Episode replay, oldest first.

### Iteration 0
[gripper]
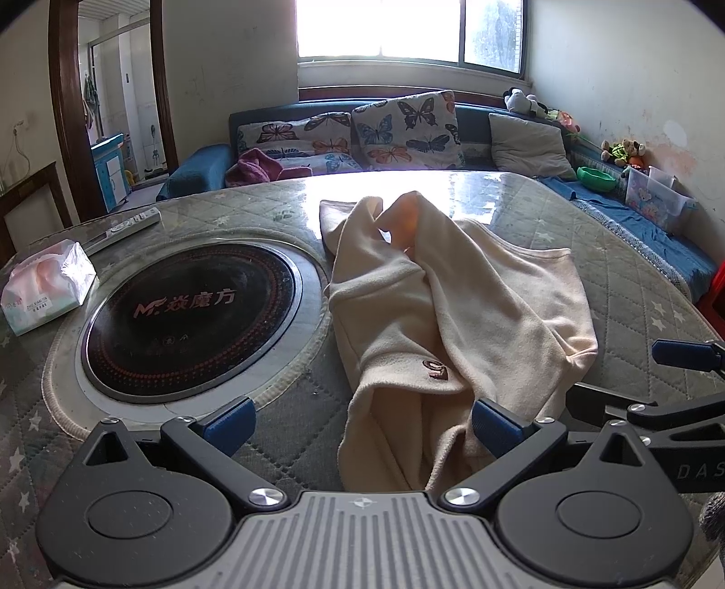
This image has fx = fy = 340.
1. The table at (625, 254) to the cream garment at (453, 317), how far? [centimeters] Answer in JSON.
{"answer_cm": 35.9}
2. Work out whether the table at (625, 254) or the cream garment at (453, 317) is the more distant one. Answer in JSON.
{"answer": "table"}
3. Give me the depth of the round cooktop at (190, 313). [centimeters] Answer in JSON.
{"answer_cm": 27.8}

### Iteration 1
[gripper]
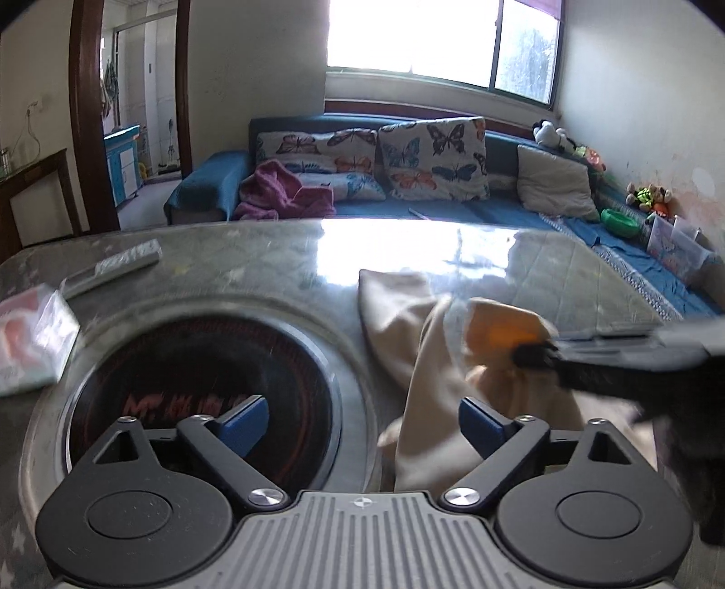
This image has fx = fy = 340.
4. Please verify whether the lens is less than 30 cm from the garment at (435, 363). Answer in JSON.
{"answer": true}
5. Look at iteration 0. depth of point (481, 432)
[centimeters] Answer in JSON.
{"answer_cm": 12.4}
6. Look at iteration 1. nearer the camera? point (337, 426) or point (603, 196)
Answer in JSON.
{"answer": "point (337, 426)"}
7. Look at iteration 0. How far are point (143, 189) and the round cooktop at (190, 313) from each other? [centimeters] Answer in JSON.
{"answer_cm": 361.1}
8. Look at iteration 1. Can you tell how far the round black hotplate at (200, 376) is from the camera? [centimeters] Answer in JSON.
{"answer_cm": 24.6}
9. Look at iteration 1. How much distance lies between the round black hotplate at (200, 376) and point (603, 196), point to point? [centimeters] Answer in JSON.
{"answer_cm": 258.7}
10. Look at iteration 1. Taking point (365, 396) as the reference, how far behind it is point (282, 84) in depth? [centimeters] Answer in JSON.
{"answer_cm": 122.1}
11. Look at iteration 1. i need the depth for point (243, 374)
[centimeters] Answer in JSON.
{"answer_cm": 25.3}
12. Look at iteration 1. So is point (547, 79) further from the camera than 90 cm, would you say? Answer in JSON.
{"answer": true}
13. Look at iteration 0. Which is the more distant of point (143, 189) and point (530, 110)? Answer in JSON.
{"answer": "point (143, 189)"}
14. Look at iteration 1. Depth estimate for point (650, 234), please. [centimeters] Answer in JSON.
{"answer_cm": 145.3}
